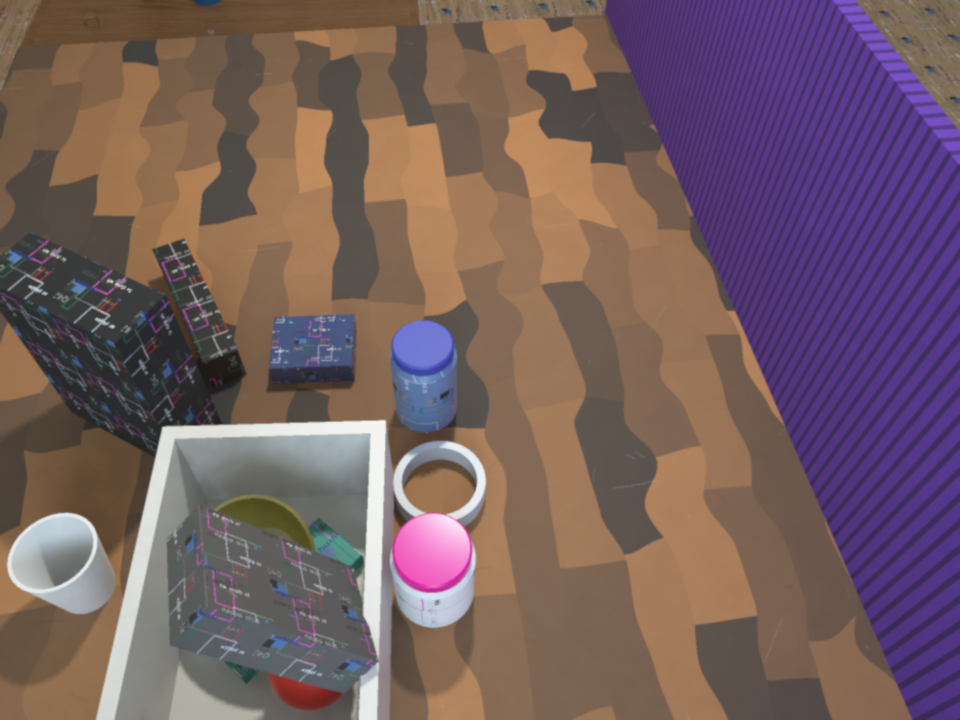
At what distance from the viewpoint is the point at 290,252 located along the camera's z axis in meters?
1.021

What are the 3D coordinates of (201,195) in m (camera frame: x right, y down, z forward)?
(-0.378, -0.223, 1.082)

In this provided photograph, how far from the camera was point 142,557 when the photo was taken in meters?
0.644

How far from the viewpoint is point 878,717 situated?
69.5 centimetres

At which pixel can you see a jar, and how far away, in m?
(433, 569), 0.669 m

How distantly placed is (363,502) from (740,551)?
1.239 feet

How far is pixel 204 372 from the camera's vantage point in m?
0.904

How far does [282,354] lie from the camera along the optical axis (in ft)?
2.898

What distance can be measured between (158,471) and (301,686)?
220 millimetres

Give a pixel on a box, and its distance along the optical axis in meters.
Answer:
(199, 313), 0.895 meters

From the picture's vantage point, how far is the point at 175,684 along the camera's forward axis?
0.697 m

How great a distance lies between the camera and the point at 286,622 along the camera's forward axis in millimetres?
545

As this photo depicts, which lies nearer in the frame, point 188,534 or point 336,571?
point 188,534

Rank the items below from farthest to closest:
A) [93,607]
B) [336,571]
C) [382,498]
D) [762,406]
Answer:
[762,406]
[93,607]
[382,498]
[336,571]

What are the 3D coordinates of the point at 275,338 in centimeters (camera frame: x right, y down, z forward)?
(-23.0, -2.4, 89.7)

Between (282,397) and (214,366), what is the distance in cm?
8.0

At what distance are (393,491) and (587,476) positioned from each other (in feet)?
0.662

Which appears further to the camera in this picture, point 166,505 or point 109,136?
point 109,136

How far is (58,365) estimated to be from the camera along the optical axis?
76.6 centimetres
